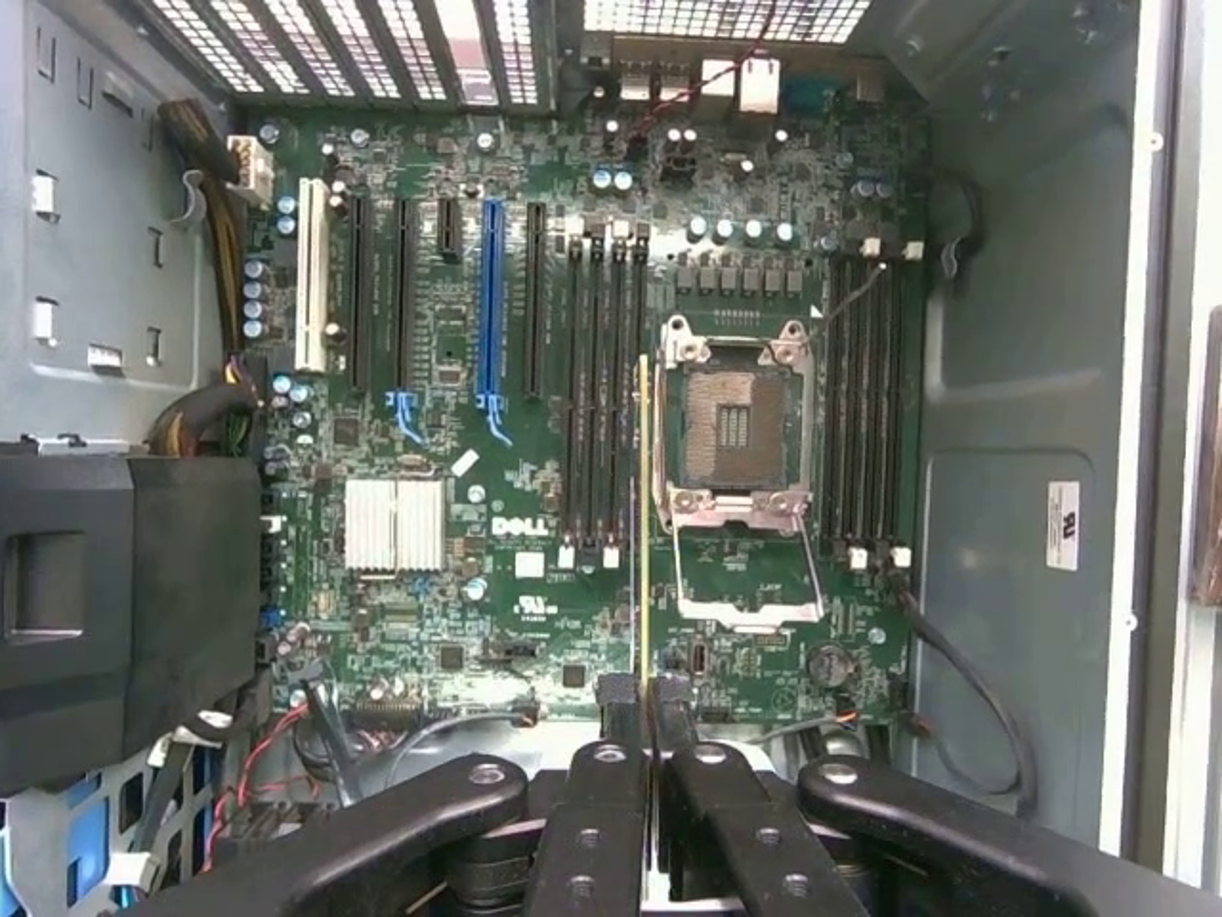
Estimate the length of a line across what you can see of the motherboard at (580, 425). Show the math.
True size ≈ 28.9 cm
Edge pixels: (571, 717), (590, 116)
Apparent size = √((590 - 571)² + (717 - 116)²) = 601 px
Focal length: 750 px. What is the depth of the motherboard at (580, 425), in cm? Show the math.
Depth = focal length · true size / apparent size = 750 · 28.9 / 601 = 36.1 cm
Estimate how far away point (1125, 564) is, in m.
0.218
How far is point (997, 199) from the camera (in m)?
0.309
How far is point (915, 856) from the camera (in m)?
0.092
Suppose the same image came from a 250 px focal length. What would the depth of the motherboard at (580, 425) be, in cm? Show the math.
Depth = focal length · true size / apparent size = 250 · 28.9 / 601 = 12.0 cm
